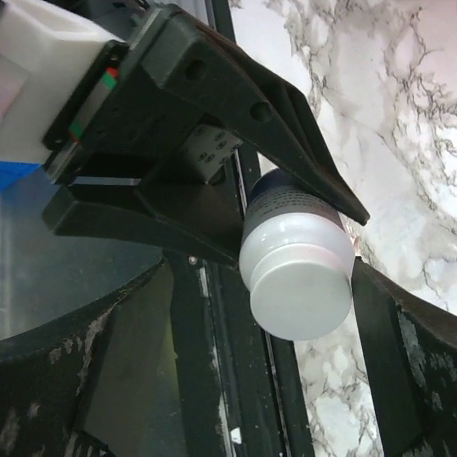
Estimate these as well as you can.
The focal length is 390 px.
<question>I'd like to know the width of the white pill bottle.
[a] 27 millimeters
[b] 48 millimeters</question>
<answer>[b]</answer>
